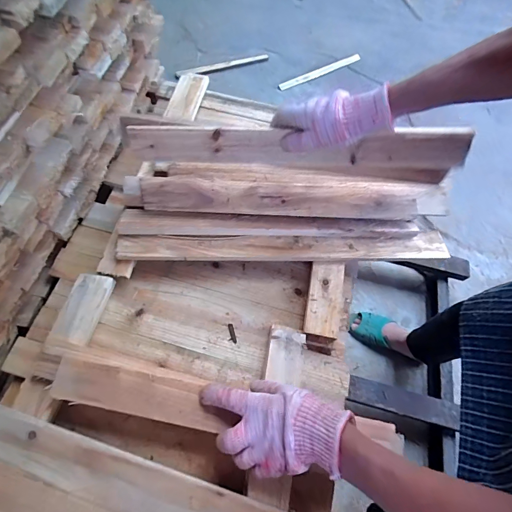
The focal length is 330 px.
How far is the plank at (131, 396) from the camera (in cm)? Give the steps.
Edges: (53, 379), (235, 419)
Physical size ~ 24.7 cm
Size in the image = sqrt((235 - 53)**2 + (419 - 379)**2) = 186 px
Depth = focal length * physical size / size in the image = 330 * 24.7 / 186 = 43.8 cm
